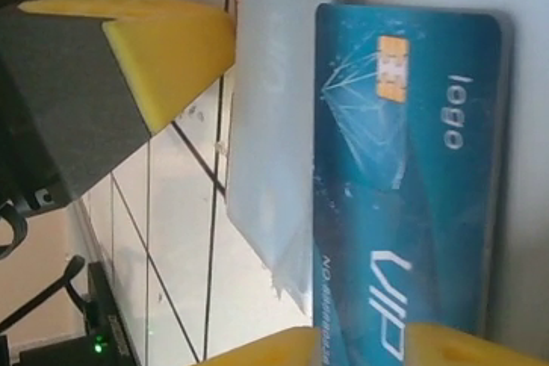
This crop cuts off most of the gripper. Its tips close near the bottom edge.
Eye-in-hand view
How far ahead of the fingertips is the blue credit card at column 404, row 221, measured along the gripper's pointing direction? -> 0.020m.
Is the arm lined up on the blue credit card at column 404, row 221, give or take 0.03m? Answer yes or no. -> yes
